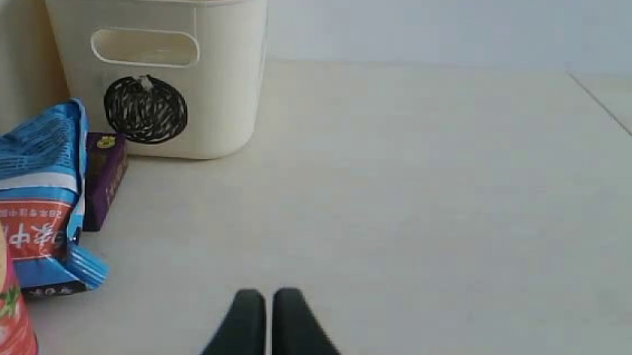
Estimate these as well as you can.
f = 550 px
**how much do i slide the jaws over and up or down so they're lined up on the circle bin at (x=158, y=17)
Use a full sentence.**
Aligning the claw with the circle bin at (x=158, y=17) in the tool frame takes 7.9 centimeters left and 4.4 centimeters up.

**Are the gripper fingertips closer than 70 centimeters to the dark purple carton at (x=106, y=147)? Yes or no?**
Yes.

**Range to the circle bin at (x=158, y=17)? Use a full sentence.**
The distance from the camera to the circle bin at (x=158, y=17) is 38.9 centimeters.

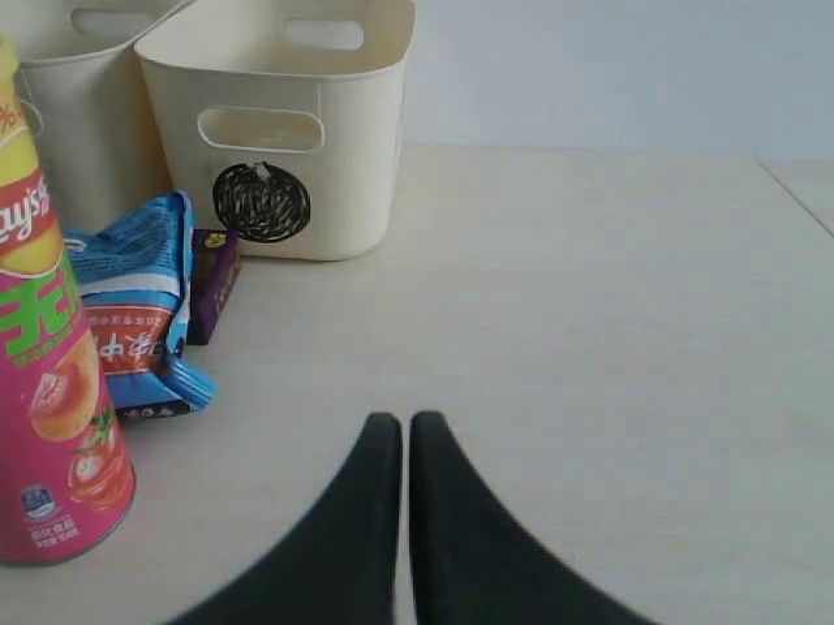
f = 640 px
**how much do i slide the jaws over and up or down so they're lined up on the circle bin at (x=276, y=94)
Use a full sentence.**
Aligning the claw with the circle bin at (x=276, y=94) in the tool frame takes 7.9 centimeters left and 4.4 centimeters up.

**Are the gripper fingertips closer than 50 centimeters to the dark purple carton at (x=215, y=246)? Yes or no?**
Yes.

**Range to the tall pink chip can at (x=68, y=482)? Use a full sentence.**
The distance from the camera to the tall pink chip can at (x=68, y=482) is 25.7 centimeters.

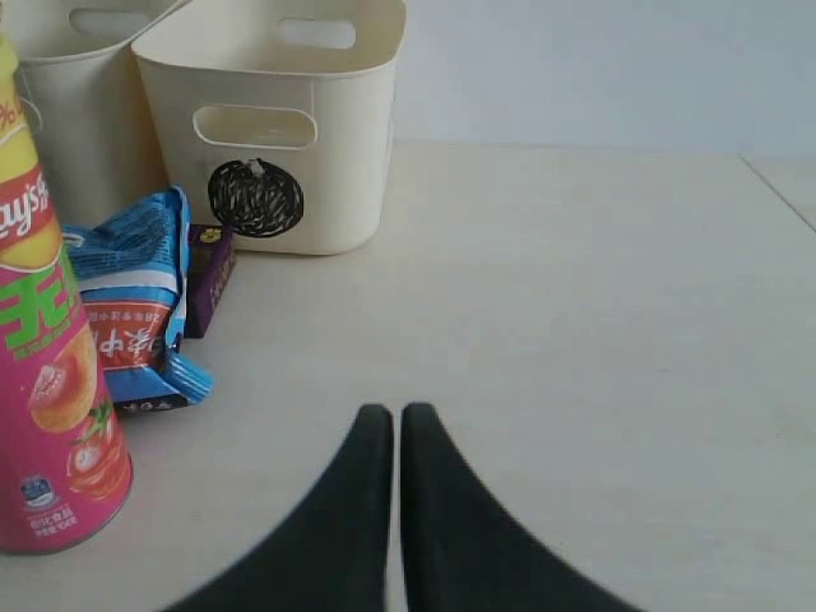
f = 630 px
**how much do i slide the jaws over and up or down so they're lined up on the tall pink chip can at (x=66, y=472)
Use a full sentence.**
Aligning the claw with the tall pink chip can at (x=66, y=472) in the tool frame takes 13.6 centimeters left and 9.2 centimeters down.

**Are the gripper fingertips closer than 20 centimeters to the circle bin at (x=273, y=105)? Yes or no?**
No.

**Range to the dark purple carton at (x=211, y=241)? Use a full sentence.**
The distance from the camera to the dark purple carton at (x=211, y=241) is 43.1 centimeters.

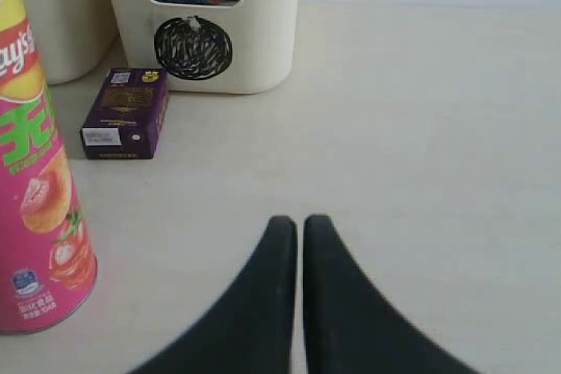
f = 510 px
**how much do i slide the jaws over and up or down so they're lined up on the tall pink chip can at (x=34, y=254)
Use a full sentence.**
Aligning the claw with the tall pink chip can at (x=34, y=254) in the tool frame takes 12.9 centimeters left and 7.9 centimeters down.

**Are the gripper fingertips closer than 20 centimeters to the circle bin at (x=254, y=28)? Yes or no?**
No.

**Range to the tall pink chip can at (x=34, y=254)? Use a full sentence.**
The distance from the camera to the tall pink chip can at (x=34, y=254) is 24.9 centimeters.

